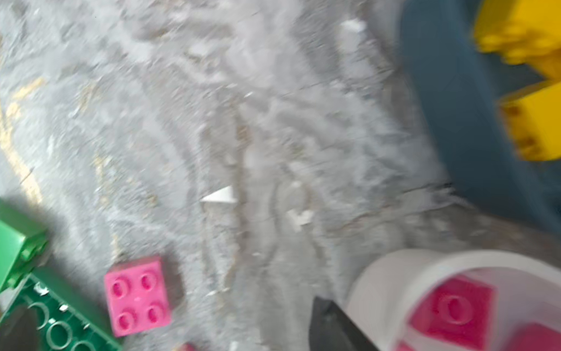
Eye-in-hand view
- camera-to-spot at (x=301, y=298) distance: 24.1 cm.
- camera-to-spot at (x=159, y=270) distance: 20.3 cm.
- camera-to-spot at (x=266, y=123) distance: 23.5 cm.
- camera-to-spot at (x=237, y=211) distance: 23.1 cm.
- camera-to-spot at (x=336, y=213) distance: 24.6 cm.
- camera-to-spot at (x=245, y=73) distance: 23.1 cm.
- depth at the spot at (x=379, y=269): 23.8 cm.
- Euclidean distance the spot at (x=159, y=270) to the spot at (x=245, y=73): 12.2 cm.
